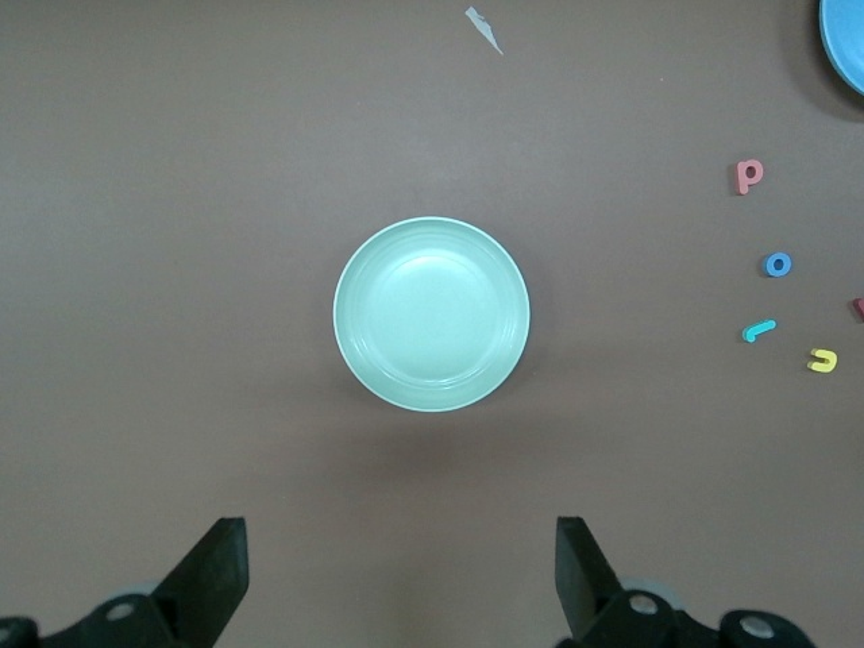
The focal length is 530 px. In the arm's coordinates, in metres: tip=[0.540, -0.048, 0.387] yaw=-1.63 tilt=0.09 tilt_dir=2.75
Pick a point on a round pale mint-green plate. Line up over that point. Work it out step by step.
Round pale mint-green plate: at (429, 304)
Going straight down, the gripper lands at: (437, 325)
Gap right in the picture ≈ -0.007 m
Gap up in the picture ≈ 0.022 m
Picture right, in the arm's axes = (cos(yaw), sin(yaw)) = (cos(-1.63), sin(-1.63)) = (-0.059, -0.998)
Picture up, in the arm's axes = (-sin(yaw), cos(yaw)) = (0.998, -0.059)
Move = gap right × picture right + gap up × picture up = -0.007 × (-0.059, -0.998) + 0.022 × (0.998, -0.059) = (0.022, 0.006) m
Target = tip + move = (0.540, -0.048) + (0.022, 0.006) = (0.562, -0.042) m
Length of the move = √(0.022² + 0.006²) = 0.023 m
Lined up already (within 0.02 m)? 0.023 ≥ 0.02, so no
